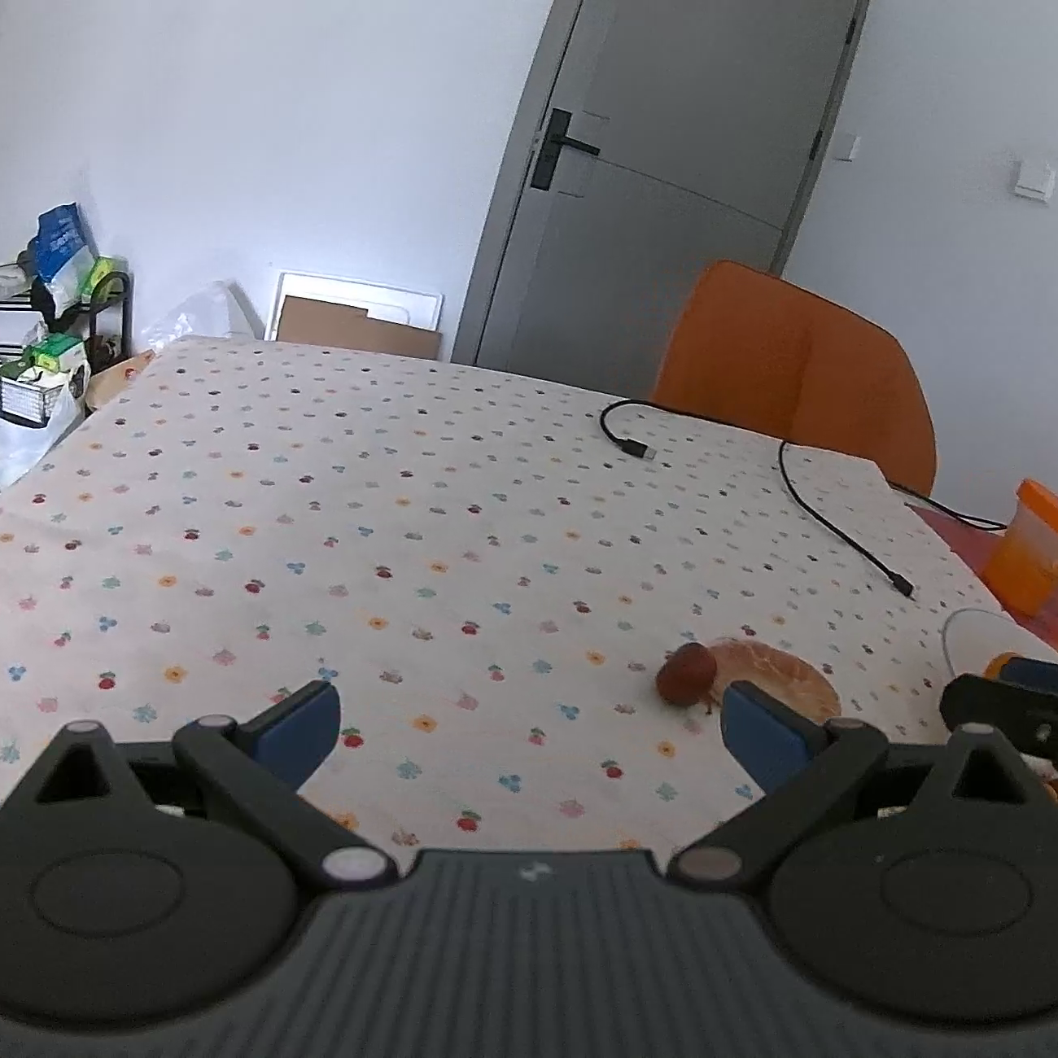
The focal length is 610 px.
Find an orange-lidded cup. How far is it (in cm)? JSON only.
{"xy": [1048, 534], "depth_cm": 41.8}
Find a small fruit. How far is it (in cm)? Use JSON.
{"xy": [686, 677], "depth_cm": 23.2}
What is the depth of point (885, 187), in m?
1.195
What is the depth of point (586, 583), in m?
0.296
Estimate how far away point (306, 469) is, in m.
0.310
